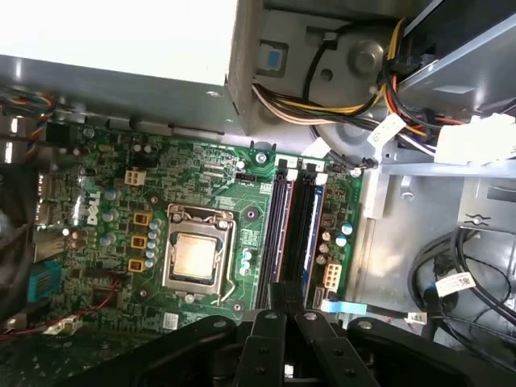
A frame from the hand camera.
Q1. Express, in the camera's frame, the shift needed to bring the processor socket @ (201, 231) to the location of the motherboard @ (165, 233): left/right, up/down, forward/back. No need to be exact.
A1. 1in to the left / 0in down / 0in forward

Q2. Is the processor socket less than 0.8in wide from edge to edge?
A2. no

